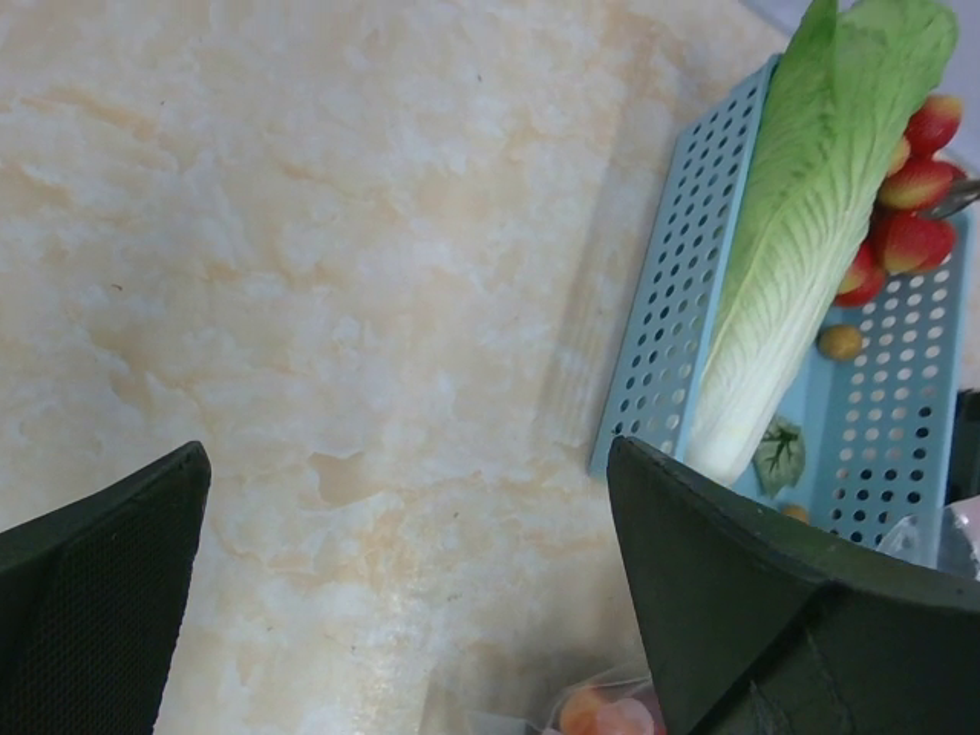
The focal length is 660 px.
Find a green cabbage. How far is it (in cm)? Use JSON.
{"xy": [862, 62], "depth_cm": 35.7}
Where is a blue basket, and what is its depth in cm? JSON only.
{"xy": [872, 405], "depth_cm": 46.6}
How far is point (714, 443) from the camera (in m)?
0.364
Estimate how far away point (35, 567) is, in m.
0.077
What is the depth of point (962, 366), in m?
0.575
